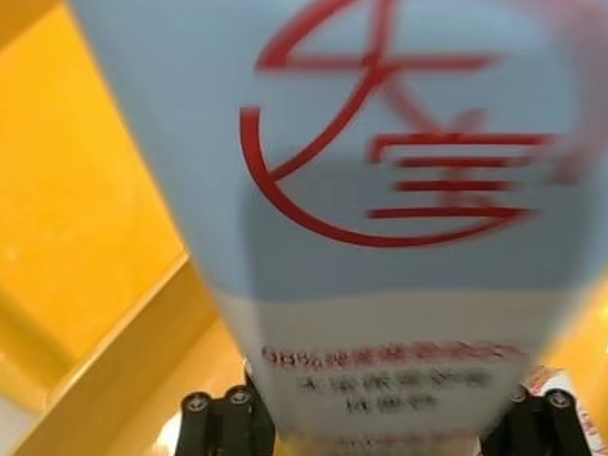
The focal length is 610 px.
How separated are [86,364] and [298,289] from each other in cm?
12.7

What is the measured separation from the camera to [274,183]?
6.8 cm

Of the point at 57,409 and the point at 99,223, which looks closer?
the point at 57,409

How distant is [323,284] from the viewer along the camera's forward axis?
0.081 meters

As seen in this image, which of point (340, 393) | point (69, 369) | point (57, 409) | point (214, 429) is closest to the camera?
point (340, 393)

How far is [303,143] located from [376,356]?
0.045 m

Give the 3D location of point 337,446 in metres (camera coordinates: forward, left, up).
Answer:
(0.125, -0.007, -0.045)

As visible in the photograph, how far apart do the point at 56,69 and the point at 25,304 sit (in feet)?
0.408

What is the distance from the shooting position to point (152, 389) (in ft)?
0.862

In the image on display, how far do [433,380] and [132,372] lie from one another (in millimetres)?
153

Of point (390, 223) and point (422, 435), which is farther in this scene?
point (422, 435)

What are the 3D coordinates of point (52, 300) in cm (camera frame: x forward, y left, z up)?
(30.1, 12.2, -3.5)

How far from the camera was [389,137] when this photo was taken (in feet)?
0.207

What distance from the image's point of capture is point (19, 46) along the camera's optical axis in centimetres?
32.5

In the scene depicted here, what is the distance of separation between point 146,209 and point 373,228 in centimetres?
26.0

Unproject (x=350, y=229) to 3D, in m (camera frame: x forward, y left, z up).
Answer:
(0.073, -0.006, 0.000)

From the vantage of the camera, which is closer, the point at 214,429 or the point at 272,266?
the point at 272,266

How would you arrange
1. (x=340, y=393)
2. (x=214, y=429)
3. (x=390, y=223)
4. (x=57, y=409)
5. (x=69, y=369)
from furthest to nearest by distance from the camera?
(x=69, y=369), (x=57, y=409), (x=214, y=429), (x=340, y=393), (x=390, y=223)

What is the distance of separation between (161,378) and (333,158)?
22.4cm

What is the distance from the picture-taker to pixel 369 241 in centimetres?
7.5

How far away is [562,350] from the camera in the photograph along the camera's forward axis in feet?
1.070

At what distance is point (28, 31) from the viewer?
32.7 cm

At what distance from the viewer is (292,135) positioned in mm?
63
